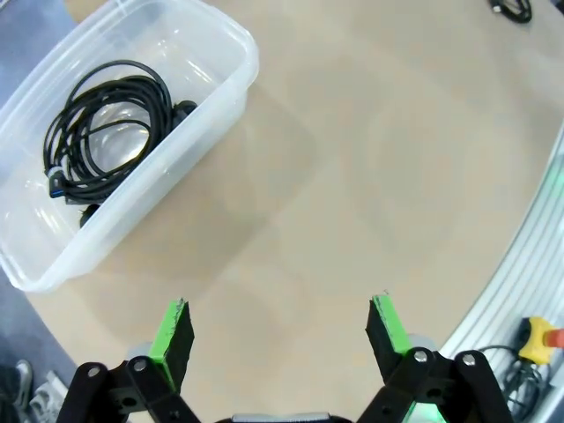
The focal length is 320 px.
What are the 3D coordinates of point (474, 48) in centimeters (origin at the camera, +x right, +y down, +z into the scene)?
(31.6, -27.7, 40.3)

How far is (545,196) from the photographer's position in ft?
1.724

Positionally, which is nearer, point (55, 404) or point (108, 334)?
point (108, 334)

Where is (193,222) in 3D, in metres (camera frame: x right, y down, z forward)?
(-0.100, 0.006, 0.354)

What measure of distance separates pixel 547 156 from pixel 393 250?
0.333 m

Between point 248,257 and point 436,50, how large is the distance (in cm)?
40.5

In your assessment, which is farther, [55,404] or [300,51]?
[55,404]

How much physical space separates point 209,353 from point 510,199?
1.458ft

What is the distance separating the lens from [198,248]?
0.350m

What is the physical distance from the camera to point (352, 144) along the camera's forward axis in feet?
1.219

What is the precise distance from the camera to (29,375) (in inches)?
41.89

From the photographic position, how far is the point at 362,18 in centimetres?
40.1

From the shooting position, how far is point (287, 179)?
0.363 meters

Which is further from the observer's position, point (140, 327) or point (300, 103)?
point (300, 103)

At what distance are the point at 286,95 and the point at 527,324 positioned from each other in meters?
0.601

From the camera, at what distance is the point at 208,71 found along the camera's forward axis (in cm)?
36.4

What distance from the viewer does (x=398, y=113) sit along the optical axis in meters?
0.379
